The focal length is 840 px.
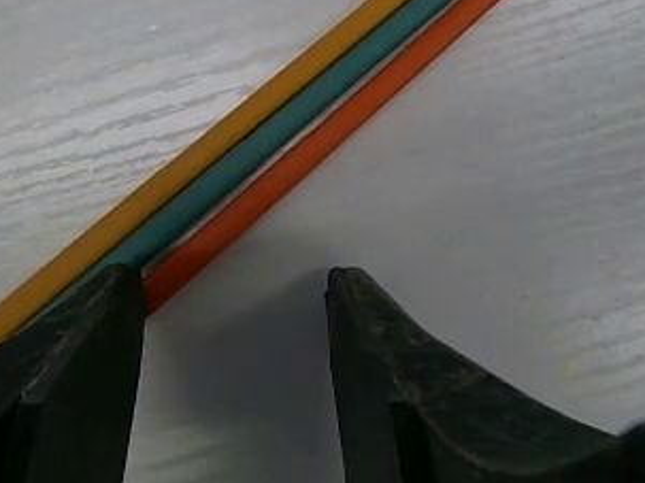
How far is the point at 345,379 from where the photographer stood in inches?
5.01

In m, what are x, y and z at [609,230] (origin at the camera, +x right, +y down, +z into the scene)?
(0.050, -0.002, 0.148)

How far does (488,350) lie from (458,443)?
0.280 feet

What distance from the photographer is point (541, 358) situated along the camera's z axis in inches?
6.00

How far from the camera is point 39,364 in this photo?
0.095m

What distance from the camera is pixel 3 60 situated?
0.487 ft

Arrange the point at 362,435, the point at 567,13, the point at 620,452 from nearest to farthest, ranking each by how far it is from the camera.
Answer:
1. the point at 620,452
2. the point at 362,435
3. the point at 567,13

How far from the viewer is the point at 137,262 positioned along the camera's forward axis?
152 millimetres

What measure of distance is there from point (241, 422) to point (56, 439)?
6.7 cm

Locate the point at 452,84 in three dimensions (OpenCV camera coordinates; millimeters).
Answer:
(22, -27, 145)

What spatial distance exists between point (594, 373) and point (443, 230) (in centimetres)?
3.7

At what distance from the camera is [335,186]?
14.9cm

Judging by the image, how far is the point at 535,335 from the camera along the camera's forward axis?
0.498 ft

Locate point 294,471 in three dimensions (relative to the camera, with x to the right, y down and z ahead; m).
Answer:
(-0.005, 0.043, 0.158)

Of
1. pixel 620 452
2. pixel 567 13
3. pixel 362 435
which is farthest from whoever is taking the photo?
pixel 567 13

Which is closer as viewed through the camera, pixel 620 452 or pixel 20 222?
pixel 620 452

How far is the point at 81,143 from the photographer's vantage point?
150mm

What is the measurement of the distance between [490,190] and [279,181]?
0.121 ft

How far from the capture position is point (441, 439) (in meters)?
0.071

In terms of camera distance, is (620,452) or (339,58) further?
(339,58)

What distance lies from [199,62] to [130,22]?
1.4 centimetres

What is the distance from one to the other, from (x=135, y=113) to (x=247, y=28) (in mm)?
26

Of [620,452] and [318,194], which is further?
[318,194]
